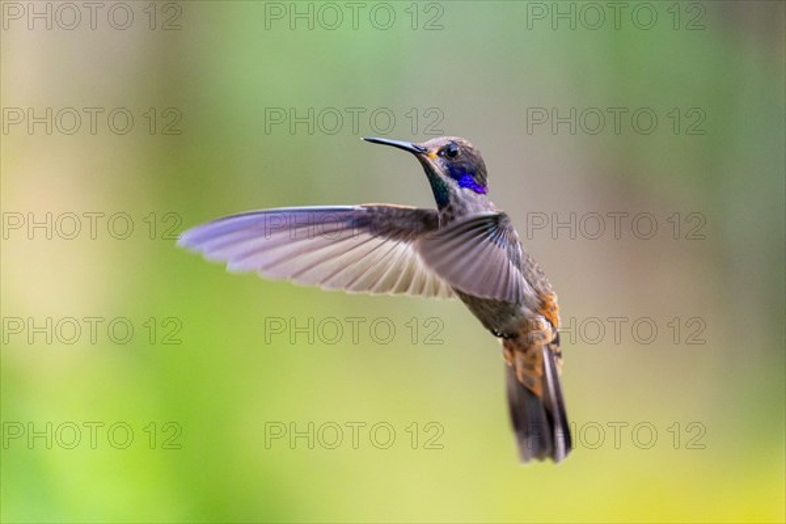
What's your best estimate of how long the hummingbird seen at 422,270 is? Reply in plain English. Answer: The longest side of the hummingbird seen at 422,270 is approximately 104 mm.
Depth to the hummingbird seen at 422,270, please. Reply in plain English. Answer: Judging by eye, the hummingbird seen at 422,270 is 382 mm from the camera.
